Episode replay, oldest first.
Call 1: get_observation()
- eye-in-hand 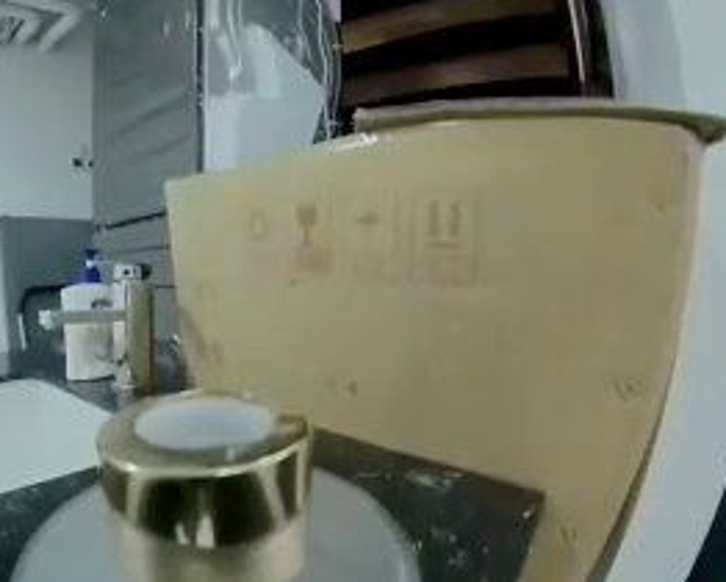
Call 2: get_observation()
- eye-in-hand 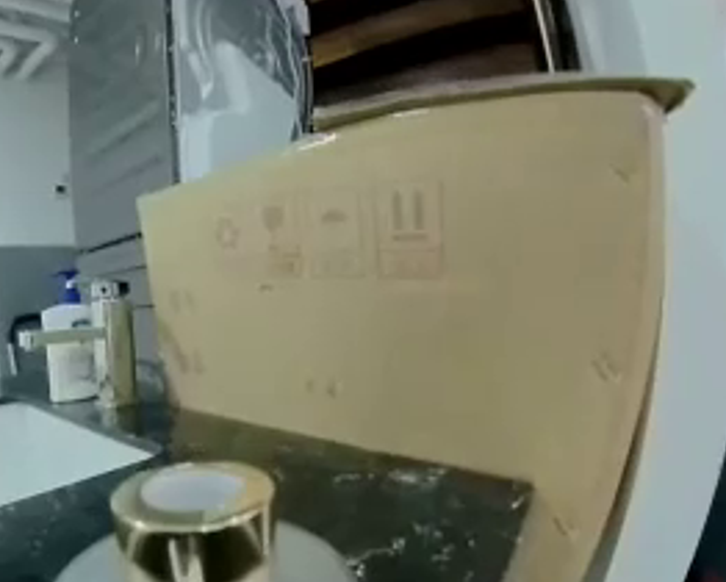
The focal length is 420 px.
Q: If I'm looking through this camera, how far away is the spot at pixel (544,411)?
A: 297mm
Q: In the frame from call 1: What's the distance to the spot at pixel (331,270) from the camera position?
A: 378mm
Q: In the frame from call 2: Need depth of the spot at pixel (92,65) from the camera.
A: 986mm
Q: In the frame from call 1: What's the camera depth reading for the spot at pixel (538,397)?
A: 308mm
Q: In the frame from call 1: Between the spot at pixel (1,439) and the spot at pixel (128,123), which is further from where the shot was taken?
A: The spot at pixel (128,123)
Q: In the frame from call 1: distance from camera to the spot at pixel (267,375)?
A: 445mm
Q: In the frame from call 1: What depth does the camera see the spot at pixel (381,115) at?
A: 333mm
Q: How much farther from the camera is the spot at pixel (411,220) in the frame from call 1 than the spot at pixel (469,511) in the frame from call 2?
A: 78mm
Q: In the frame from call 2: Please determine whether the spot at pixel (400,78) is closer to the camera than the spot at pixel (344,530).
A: No
